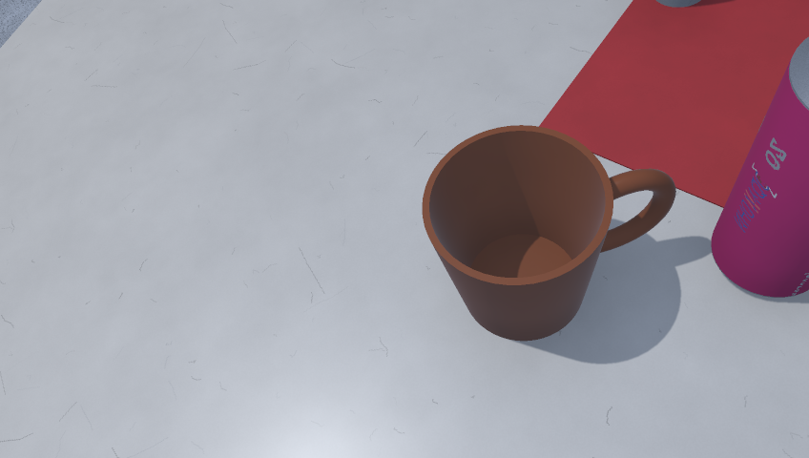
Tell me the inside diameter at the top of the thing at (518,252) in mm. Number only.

74

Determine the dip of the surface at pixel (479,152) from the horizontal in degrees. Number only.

85

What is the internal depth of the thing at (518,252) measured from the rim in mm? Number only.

84

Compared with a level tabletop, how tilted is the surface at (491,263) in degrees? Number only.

0

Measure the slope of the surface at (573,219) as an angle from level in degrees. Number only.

85

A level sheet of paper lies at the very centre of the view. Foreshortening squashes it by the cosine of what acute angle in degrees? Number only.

32

